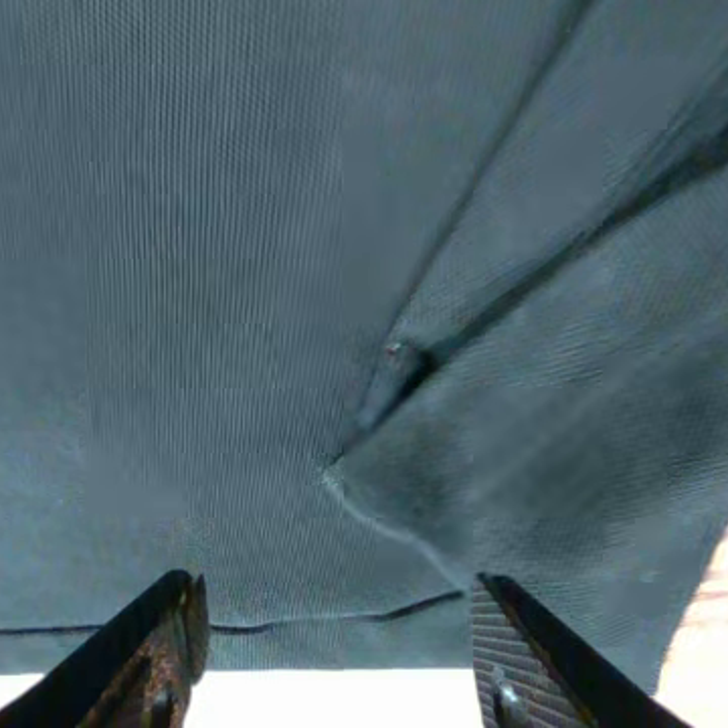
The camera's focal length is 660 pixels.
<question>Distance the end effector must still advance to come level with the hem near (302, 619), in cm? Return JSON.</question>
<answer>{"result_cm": 4.0}</answer>
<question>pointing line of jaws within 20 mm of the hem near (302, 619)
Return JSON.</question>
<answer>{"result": false}</answer>
